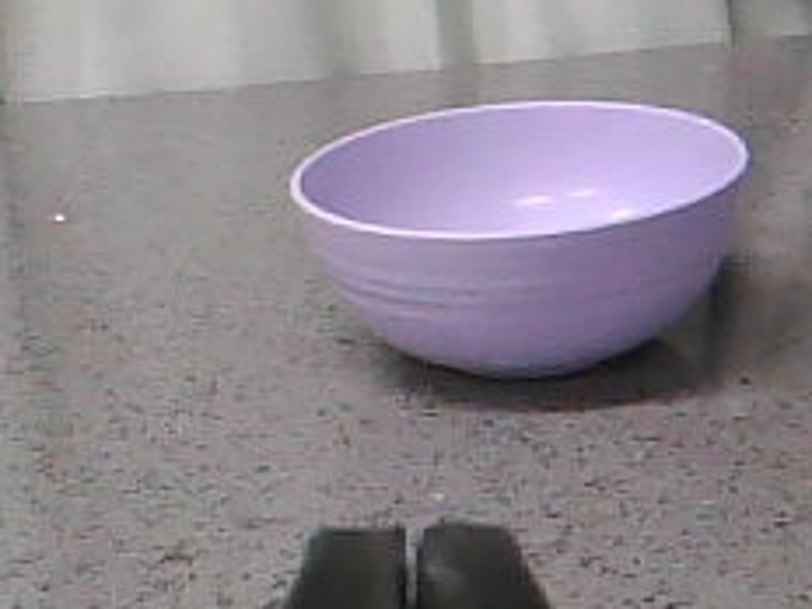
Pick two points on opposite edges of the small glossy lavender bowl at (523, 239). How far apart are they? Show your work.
Real size ≈ 11.5 cm
Endpoints: (309, 239), (726, 239)
Size in the image = 726 - 309 = 417 px
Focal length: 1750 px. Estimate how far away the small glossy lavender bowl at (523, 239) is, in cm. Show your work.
Depth = focal length × real size / size in the image = 1750 × 11.5 / 417 = 48.3 cm
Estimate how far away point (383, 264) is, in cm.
47.2
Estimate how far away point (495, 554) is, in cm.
11.4
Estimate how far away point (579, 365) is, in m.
0.50
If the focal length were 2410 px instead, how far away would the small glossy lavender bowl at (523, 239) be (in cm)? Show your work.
Depth = focal length × real size / size in the image = 2410 × 11.5 / 417 = 66.5 cm
